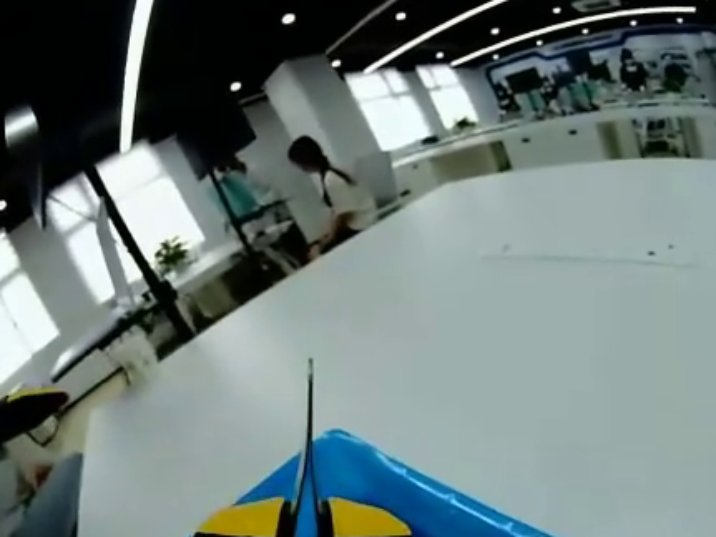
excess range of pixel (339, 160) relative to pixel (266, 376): 11.3 feet
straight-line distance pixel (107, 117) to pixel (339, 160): 8.5 feet
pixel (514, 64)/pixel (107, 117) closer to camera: pixel (107, 117)
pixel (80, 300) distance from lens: 9.9 feet
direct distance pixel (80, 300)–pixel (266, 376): 13.0 feet
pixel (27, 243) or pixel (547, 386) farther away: pixel (27, 243)
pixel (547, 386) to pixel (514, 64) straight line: 22.7 feet
